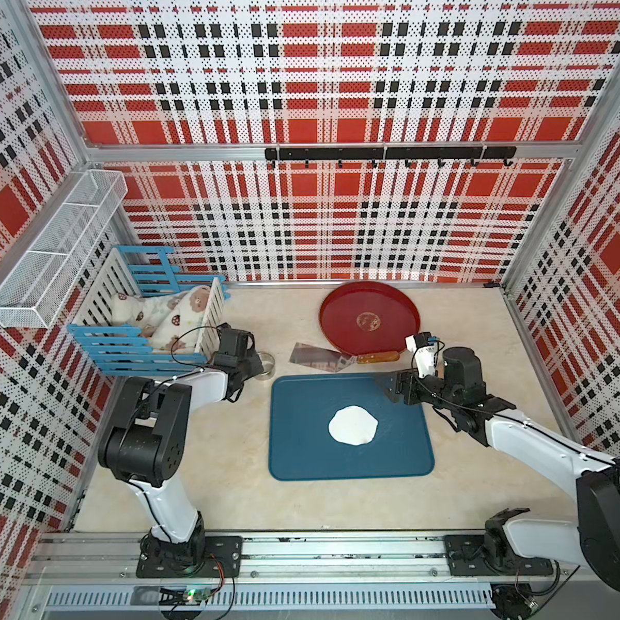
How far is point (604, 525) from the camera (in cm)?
42.1
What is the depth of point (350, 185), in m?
1.016
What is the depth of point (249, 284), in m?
1.316
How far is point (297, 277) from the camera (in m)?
1.283
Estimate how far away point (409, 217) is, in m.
1.108
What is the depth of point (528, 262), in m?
1.159
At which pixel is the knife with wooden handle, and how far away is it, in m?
(335, 361), 1.053 m
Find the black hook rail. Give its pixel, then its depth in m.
(472, 154), 0.905 m
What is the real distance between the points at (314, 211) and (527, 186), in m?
0.574
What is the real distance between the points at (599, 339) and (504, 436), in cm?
49.8
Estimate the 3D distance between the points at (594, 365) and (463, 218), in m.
0.510
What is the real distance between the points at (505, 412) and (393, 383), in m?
0.217
